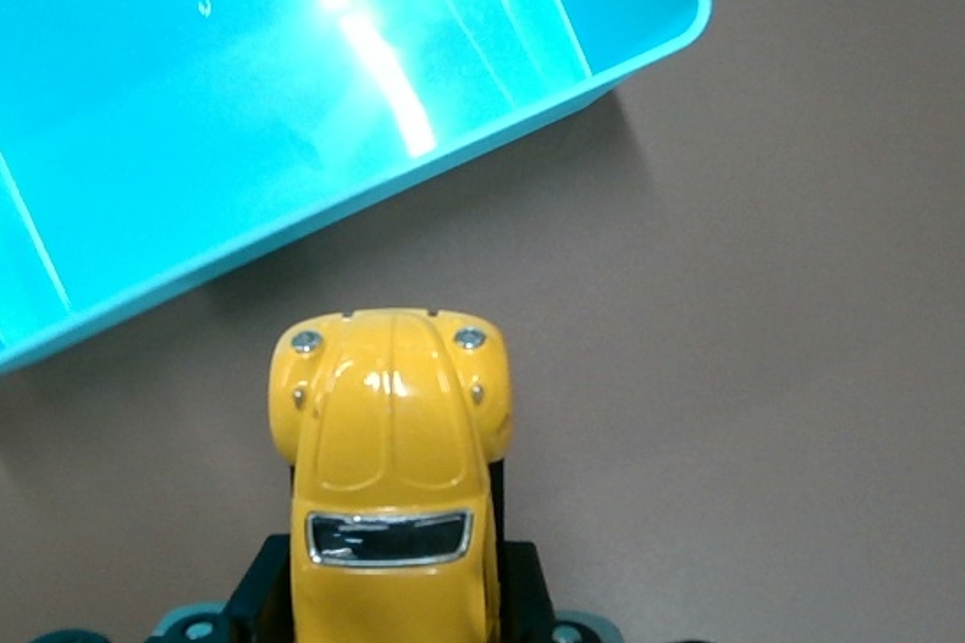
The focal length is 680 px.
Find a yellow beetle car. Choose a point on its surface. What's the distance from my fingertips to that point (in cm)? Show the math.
Where the fingertips would meet: pixel (400, 600), depth: about 16.4 cm
Yellow beetle car: pixel (389, 397), depth: about 12.6 cm
Forward = object depth - fingertip depth = 12.6 - 16.4 = -3.8 cm
Right of the fingertips: about 0.0 cm
Down from the fingertips: about -5.2 cm
Distance = sqrt(forward^2 + right^2 + down^2) = sqrt((-3.8)^2 + 0.0^2 + (-5.2)^2) = 6.4 cm
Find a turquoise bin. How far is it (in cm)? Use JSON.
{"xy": [127, 102], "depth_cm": 30.9}
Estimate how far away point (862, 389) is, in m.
0.331
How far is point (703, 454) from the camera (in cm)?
33.1
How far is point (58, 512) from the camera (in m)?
0.324
